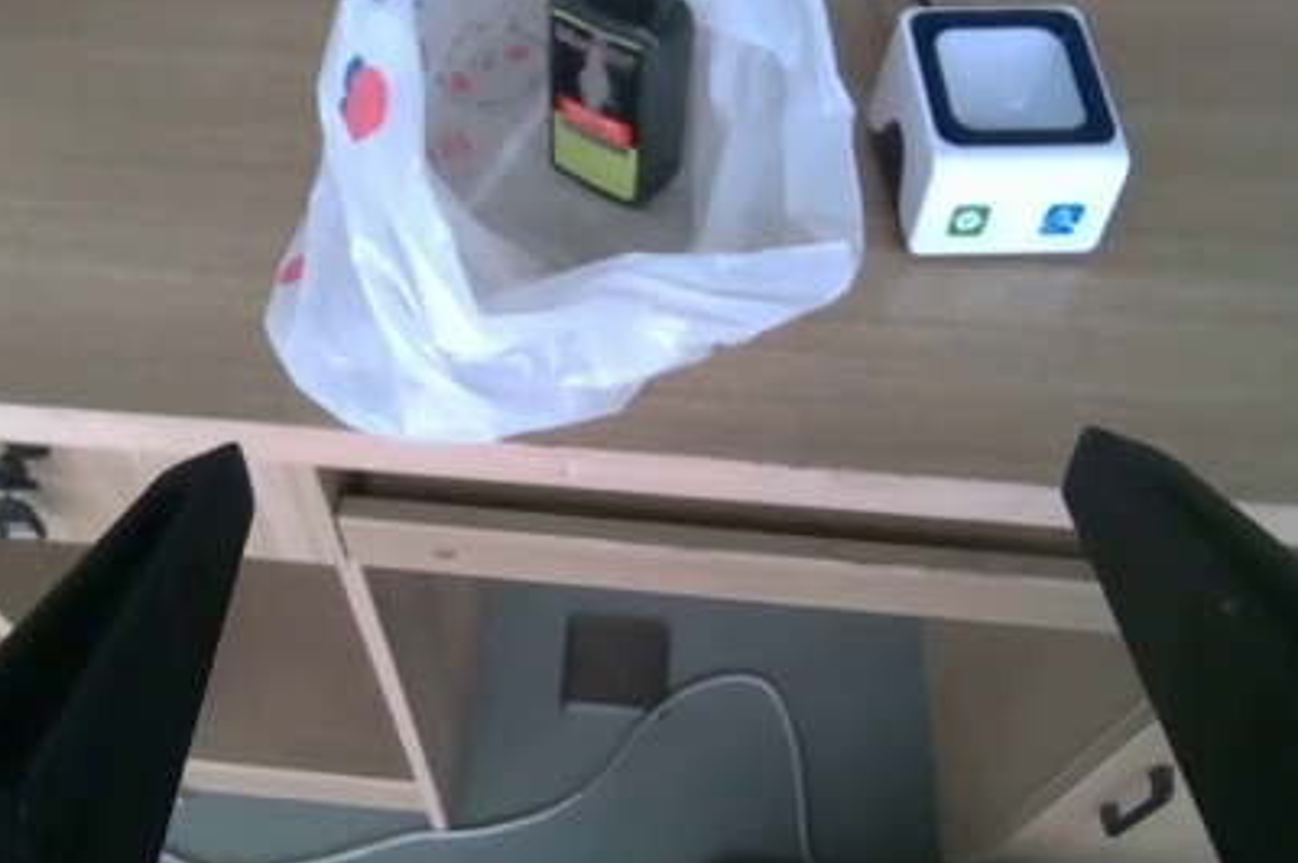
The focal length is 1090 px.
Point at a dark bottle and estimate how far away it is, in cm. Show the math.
Position in the image: (614, 17)
Endpoints: (550, 61), (689, 61)
Apparent span = 689 - 550 = 139 px
Physical span ≈ 6.6 cm
Distance from the camera = focal length · physical span / apparent span = 1090 · 6.6 / 139 = 51.8 cm
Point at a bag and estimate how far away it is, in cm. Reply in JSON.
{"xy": [494, 300], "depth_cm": 37.9}
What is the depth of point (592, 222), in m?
0.546
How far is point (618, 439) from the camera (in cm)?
47.2
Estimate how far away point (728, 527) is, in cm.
56.5
